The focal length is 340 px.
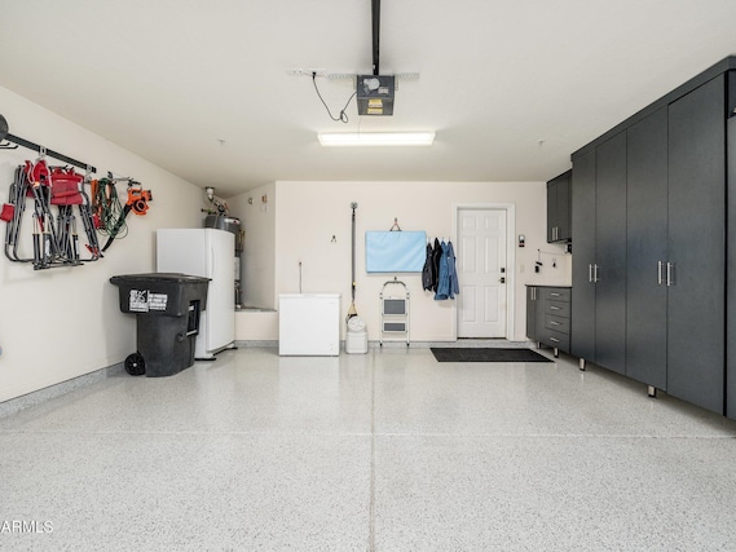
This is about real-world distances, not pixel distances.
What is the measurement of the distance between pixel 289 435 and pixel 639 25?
3193 millimetres

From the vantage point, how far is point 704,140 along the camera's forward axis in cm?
229

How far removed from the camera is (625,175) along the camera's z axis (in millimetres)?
3050

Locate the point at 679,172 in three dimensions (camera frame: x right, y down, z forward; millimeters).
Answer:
(2348, -776, 2486)

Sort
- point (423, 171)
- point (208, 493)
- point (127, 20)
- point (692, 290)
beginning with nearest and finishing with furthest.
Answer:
point (208, 493)
point (127, 20)
point (692, 290)
point (423, 171)

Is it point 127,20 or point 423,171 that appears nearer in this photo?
point 127,20

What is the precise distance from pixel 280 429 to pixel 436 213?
150 inches

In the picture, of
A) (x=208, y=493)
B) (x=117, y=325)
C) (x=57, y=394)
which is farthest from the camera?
(x=117, y=325)

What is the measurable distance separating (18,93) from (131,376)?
8.60 feet

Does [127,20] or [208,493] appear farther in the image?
[127,20]

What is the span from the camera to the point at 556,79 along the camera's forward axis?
7.85 ft

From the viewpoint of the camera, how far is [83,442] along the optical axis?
6.91 feet

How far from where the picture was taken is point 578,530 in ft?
4.39

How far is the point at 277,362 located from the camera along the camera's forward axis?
413 centimetres

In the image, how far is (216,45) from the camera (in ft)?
6.87

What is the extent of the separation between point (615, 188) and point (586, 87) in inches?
45.9

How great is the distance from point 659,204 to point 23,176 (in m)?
4.97

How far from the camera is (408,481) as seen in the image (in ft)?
5.50

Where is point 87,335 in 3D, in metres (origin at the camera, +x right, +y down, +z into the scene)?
(-2.68, 0.57, 3.27)

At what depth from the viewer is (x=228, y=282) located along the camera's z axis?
14.8 feet

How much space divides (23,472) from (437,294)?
425cm

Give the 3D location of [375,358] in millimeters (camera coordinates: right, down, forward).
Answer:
(107, 1071, 4334)

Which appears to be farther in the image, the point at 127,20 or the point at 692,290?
the point at 692,290
